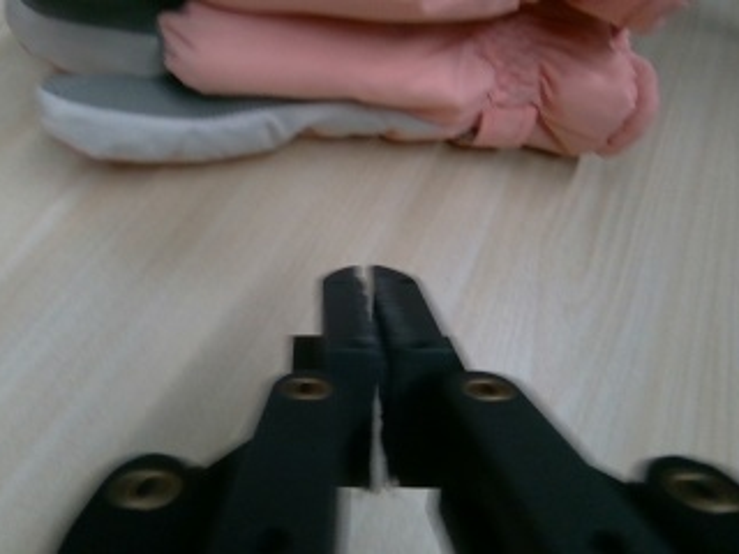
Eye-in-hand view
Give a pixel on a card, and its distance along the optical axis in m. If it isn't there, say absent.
absent
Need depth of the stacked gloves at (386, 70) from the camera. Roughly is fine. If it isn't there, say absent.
approx. 0.16 m
